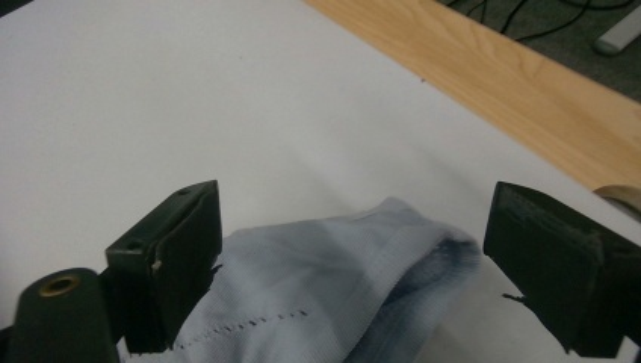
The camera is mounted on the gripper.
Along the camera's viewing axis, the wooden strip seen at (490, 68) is 266 millimetres out.
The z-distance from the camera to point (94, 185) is 240 millimetres.
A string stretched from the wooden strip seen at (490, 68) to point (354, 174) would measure 154 millimetres.
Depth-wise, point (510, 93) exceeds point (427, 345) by 89 millimetres.
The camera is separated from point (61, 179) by 247 millimetres.
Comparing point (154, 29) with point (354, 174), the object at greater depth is point (154, 29).
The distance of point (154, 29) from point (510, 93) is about 326 millimetres.
